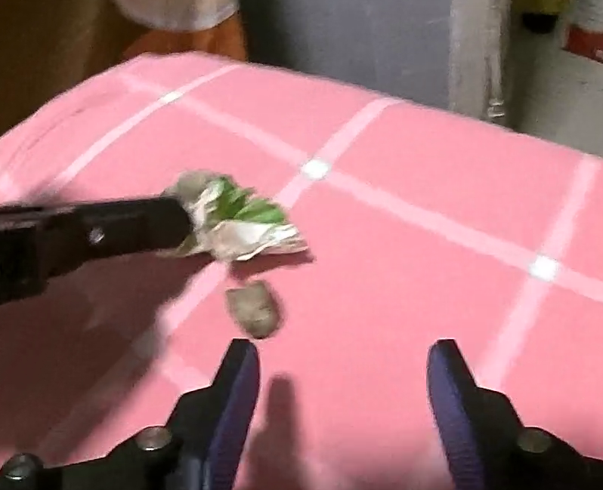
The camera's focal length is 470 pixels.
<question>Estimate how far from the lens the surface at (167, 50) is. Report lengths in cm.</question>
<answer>40.4 centimeters</answer>
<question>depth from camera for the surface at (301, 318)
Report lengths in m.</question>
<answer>0.157 meters</answer>
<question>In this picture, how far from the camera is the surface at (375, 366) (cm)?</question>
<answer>14.1 centimeters</answer>
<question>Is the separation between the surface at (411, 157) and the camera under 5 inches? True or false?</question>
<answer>false</answer>
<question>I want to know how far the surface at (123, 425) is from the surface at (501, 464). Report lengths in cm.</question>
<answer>12.0 centimeters</answer>
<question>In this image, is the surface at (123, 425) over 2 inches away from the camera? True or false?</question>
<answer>true</answer>
